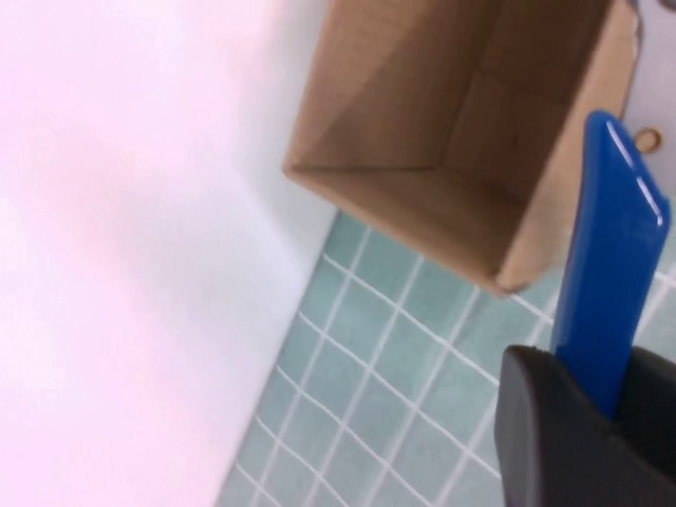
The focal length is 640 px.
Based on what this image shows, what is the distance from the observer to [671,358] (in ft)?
1.072

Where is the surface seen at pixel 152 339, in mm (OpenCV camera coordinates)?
(-117, 50, 414)

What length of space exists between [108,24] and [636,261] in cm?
28.2

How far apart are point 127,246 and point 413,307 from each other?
185 mm

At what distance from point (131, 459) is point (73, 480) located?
4.4 cm

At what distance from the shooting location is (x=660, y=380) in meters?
0.096

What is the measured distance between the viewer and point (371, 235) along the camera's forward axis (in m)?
0.436

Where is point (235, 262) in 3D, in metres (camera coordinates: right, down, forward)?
(-0.069, 0.000, 0.443)

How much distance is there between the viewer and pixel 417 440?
43.5 cm

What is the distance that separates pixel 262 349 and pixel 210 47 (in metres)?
0.246

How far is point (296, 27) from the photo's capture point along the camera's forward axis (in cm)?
38.6

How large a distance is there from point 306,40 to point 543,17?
139 mm

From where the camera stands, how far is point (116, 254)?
36.2cm

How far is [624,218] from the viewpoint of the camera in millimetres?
96

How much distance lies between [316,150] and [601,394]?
0.567 ft

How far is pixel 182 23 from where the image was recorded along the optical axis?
336mm

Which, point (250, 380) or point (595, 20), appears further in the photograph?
point (250, 380)

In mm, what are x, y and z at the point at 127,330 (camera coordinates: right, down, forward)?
(-127, 42, 393)

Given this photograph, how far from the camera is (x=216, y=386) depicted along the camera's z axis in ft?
1.594

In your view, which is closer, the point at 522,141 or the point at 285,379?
the point at 522,141

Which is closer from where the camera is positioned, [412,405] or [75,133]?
[75,133]
